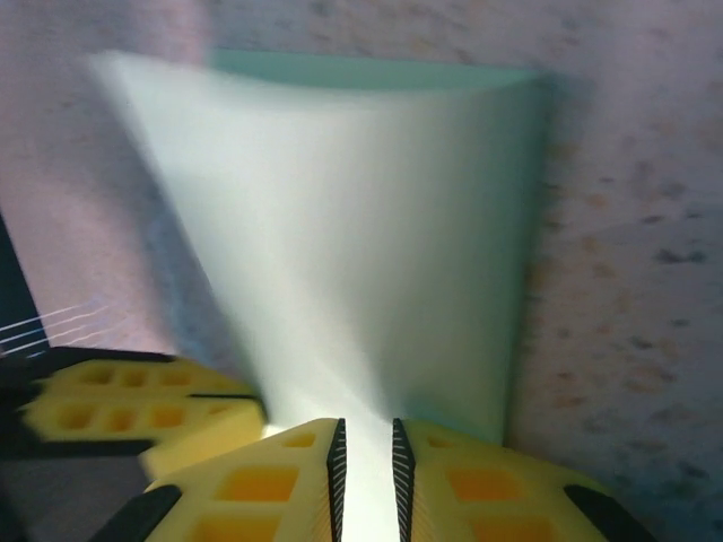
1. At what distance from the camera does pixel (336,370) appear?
10.9 cm.
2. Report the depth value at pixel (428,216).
7.3 cm.
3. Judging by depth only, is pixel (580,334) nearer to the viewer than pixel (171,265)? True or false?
True.
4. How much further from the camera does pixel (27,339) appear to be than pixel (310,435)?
57.3 cm.
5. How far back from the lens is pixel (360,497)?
12.1 cm.
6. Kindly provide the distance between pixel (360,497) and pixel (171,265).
11.2 cm.
